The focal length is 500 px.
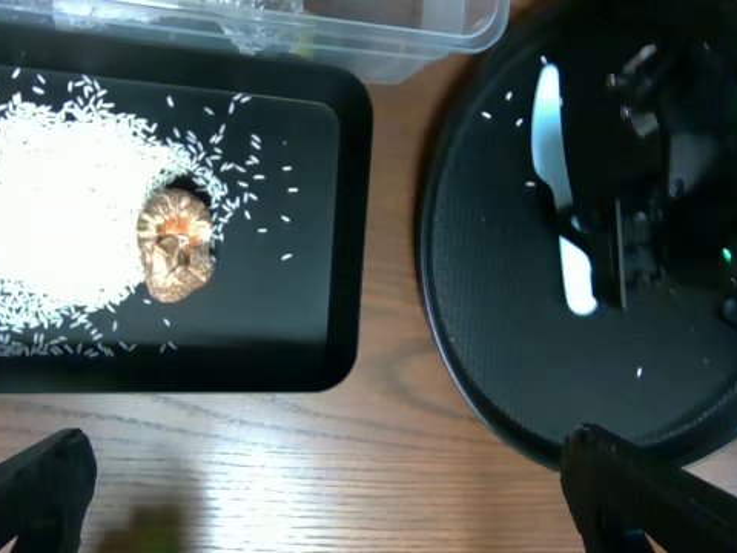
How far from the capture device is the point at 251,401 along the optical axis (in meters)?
0.321

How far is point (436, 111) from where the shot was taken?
0.339 meters

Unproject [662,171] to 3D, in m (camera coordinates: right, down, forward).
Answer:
(0.144, -0.052, 0.255)

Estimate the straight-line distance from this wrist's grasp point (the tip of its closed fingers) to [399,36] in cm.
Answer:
20.0

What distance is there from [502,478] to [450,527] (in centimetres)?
5.3

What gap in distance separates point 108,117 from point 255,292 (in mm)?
135

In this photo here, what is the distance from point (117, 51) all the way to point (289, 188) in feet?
0.398

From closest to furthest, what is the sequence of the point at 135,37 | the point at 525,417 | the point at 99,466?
the point at 135,37
the point at 99,466
the point at 525,417

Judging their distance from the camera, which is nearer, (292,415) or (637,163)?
(637,163)

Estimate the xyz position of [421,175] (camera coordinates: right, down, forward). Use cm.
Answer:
(3.5, -6.8, 34.1)

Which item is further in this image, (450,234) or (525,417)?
(525,417)

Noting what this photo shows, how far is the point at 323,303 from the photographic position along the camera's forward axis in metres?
0.328

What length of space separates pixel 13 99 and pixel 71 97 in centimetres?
3.1

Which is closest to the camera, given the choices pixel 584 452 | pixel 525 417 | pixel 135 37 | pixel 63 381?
pixel 584 452

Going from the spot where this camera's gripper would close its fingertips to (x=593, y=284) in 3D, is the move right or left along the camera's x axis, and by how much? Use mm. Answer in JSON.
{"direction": "right", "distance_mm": 137}

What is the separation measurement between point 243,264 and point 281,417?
10.4cm

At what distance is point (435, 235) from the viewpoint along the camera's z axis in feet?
1.131

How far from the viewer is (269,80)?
29.2 cm

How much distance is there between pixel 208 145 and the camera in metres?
0.296

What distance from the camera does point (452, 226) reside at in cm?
34.8

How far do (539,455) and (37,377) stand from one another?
13.44 inches

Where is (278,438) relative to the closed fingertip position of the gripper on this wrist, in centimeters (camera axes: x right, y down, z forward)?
(-5.2, 7.4, 23.3)

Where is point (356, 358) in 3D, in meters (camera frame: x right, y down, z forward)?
(-0.009, 0.056, 0.340)

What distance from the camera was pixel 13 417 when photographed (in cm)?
27.9

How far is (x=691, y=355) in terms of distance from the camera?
1.371 ft

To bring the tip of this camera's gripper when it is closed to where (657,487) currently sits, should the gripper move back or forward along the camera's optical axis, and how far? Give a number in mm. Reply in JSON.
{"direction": "back", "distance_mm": 22}

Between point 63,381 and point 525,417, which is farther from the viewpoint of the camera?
point 525,417
